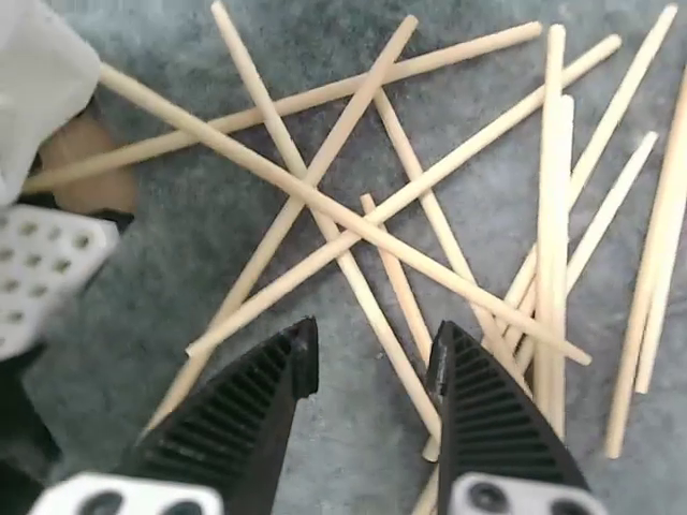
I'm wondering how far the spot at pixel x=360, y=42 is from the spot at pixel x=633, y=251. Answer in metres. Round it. 0.13 metres.
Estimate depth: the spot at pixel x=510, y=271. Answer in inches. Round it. 7 inches.
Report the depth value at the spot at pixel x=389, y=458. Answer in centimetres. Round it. 18 centimetres.
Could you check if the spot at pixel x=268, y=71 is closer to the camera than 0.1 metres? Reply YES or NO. NO.
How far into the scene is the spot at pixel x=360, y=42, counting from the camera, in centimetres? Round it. 18 centimetres.
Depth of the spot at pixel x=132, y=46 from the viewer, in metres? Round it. 0.18 metres.
